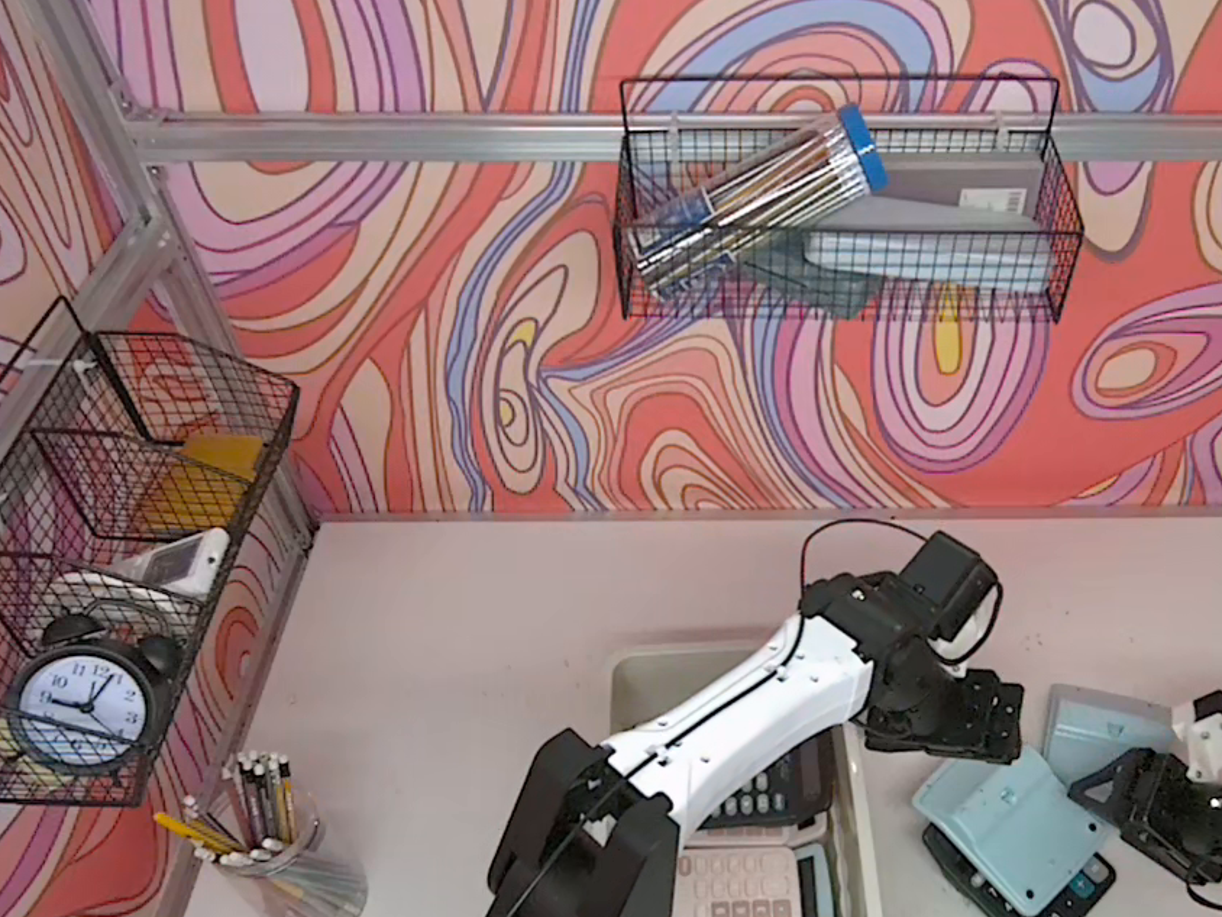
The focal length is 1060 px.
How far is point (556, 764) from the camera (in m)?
0.57
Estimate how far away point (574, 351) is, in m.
1.10
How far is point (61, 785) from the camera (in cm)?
68.2
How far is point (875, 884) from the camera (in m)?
0.79
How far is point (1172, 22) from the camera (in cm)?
87.3
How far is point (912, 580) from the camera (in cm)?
74.9
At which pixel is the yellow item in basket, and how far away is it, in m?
(204, 486), 0.793 m
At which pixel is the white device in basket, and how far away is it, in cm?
(184, 562), 74.3 cm
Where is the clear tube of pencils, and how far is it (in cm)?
(833, 160), 79.2 cm
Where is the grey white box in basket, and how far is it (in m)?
(967, 219), 0.900 m
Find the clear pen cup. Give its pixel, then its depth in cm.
(255, 819), 84.3 cm
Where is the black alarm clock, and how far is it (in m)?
(90, 696), 0.687 m
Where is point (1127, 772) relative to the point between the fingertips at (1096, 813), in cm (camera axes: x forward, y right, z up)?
-7.8, -0.1, 4.7
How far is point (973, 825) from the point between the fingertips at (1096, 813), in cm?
11.5
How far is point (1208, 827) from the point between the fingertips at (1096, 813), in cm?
13.3
